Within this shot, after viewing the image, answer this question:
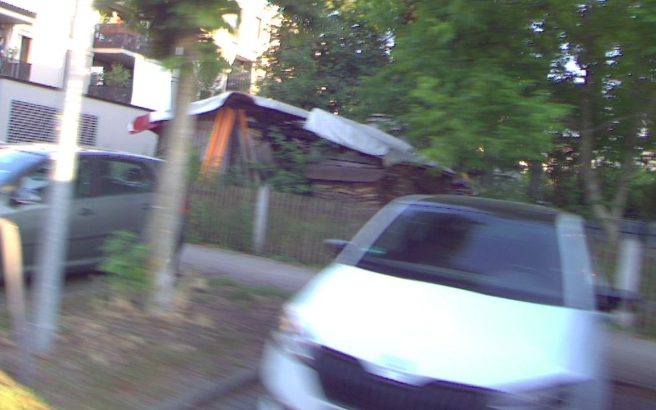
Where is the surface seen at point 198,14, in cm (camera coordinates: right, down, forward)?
(-103, -146, 499)

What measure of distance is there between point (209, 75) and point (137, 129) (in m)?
9.58

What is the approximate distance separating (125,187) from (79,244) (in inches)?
50.9

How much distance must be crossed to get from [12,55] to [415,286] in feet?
89.6

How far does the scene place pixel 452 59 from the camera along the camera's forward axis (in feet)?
35.2

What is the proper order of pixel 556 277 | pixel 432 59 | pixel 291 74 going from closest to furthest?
pixel 556 277 < pixel 432 59 < pixel 291 74

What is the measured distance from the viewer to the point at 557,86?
11562 mm

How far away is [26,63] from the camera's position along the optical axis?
27.1 meters

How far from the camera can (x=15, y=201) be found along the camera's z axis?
19.2 ft

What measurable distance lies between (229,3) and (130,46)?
88.9 feet

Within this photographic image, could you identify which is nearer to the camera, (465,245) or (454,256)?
(454,256)

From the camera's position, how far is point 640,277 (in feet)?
26.8

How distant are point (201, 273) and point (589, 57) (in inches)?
304

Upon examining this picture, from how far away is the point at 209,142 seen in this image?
13.8 m

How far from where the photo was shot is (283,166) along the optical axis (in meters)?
16.1

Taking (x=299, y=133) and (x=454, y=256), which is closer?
(x=454, y=256)

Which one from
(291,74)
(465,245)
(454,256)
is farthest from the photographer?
(291,74)

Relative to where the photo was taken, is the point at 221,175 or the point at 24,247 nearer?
the point at 24,247

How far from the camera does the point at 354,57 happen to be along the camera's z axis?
21.0 metres

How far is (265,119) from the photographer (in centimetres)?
1491

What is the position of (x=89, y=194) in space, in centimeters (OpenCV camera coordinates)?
(-255, -11, 670)

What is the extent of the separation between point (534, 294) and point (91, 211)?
4641mm

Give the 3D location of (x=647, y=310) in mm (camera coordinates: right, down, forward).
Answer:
(3830, 1210, 8167)
